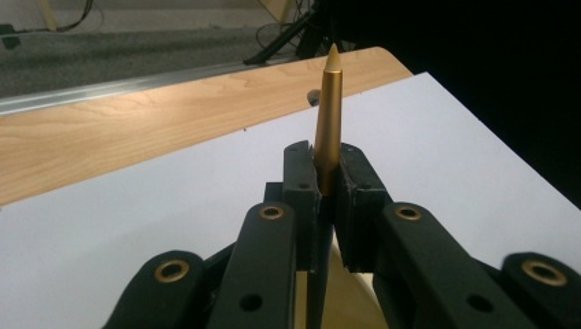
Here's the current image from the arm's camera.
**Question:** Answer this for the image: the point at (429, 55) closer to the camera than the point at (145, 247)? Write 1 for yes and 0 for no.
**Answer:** 0

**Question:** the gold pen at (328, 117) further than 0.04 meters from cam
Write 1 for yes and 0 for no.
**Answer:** 1

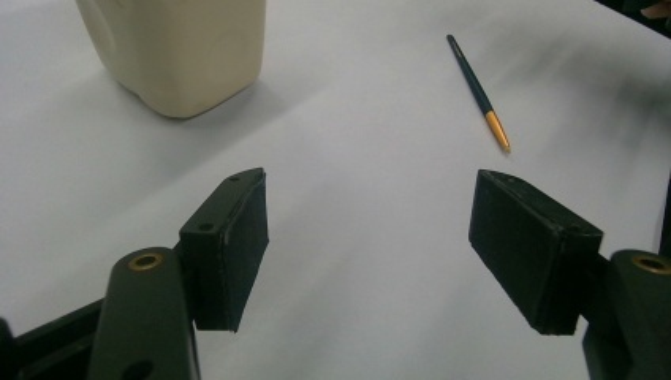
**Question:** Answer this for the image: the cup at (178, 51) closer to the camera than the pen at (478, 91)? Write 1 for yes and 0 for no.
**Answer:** 1

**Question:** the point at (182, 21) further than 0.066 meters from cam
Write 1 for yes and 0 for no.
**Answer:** 1

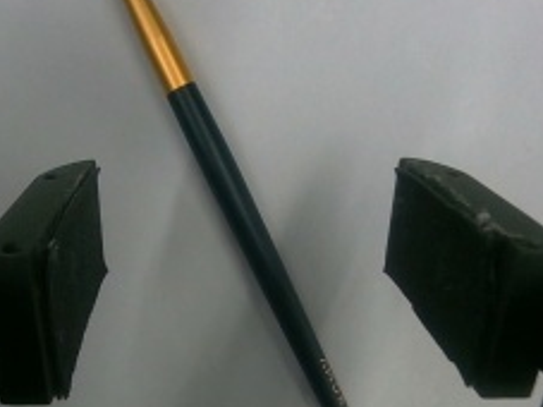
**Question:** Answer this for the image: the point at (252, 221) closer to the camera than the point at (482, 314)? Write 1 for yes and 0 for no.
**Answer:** 0

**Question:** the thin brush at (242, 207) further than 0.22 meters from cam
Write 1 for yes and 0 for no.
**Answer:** 0

